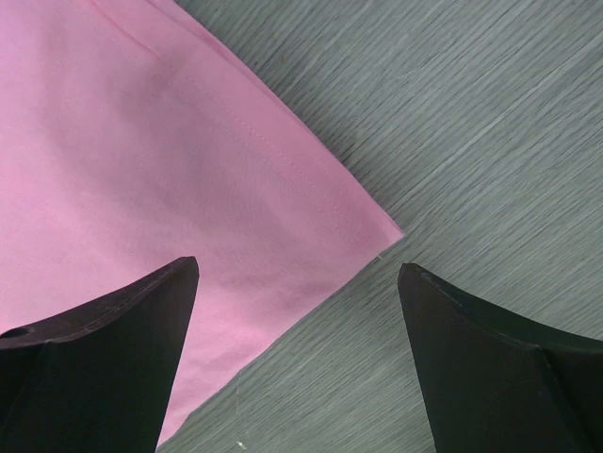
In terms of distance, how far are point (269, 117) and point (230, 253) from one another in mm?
64

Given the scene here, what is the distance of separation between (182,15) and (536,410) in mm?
155

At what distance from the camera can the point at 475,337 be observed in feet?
0.278

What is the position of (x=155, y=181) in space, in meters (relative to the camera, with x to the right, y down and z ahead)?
(-0.063, -0.019, 0.157)

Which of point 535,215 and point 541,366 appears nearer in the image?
point 541,366

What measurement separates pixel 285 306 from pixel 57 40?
14.5 cm

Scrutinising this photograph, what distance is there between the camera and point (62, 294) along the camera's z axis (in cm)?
17.8

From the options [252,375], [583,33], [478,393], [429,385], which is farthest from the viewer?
[252,375]

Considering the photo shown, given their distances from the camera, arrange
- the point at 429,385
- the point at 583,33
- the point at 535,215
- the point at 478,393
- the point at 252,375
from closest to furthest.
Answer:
the point at 478,393
the point at 429,385
the point at 583,33
the point at 535,215
the point at 252,375

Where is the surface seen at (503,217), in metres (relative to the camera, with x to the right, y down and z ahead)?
(0.092, -0.004, 0.169)

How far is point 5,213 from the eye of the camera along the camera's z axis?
161mm

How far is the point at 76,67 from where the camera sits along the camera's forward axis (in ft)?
0.457

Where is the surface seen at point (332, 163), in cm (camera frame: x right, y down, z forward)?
(1.2, -2.6, 15.6)

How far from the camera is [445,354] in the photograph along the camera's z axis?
0.333 ft

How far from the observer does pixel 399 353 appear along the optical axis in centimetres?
19.9

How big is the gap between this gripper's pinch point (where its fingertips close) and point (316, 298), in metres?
0.039

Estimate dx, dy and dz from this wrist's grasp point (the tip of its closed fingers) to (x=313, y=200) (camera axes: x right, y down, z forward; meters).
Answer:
(0.007, -0.029, 0.013)

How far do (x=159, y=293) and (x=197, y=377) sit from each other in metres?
0.108

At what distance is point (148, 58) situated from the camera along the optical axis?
0.455ft

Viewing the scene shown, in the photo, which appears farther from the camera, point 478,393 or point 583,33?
point 583,33

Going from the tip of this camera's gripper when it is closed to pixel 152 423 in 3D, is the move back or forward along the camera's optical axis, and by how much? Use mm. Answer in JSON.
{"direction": "back", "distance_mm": 42}

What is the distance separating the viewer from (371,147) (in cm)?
15.4

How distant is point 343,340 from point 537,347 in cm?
13.8

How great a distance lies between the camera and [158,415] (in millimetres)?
113

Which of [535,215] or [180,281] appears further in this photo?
[535,215]

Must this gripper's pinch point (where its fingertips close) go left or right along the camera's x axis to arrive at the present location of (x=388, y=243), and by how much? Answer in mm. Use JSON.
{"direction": "right", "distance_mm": 43}

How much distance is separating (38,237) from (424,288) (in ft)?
0.548
